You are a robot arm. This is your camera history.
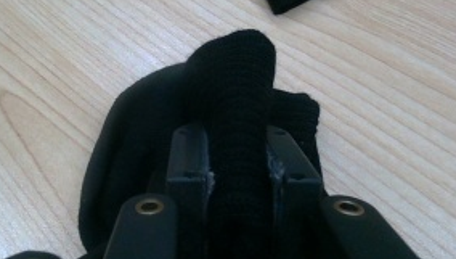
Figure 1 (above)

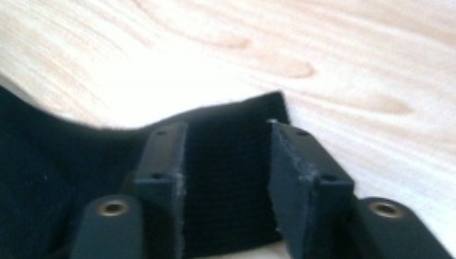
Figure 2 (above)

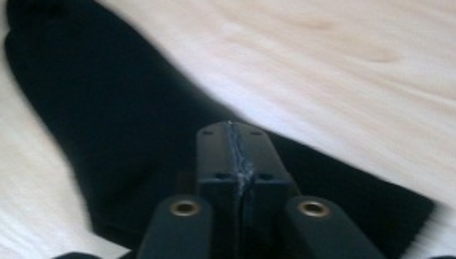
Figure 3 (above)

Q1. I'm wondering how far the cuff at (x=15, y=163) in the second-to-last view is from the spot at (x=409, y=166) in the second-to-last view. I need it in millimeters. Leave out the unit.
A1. 196

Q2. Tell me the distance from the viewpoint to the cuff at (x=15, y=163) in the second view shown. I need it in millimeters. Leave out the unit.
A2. 175

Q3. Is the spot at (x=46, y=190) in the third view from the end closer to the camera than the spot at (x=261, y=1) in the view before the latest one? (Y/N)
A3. Y

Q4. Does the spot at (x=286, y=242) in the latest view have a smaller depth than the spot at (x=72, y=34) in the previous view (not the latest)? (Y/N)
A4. Y

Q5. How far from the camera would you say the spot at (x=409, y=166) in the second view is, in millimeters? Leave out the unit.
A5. 167

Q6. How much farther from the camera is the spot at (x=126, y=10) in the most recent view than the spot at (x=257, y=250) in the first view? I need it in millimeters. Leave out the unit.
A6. 165

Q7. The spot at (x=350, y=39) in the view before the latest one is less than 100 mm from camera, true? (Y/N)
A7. N

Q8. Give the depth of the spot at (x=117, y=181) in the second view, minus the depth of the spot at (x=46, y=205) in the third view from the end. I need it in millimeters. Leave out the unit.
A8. 61

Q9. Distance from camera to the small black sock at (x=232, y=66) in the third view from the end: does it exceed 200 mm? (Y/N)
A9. N

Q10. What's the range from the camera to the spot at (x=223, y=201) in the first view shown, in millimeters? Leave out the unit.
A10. 77

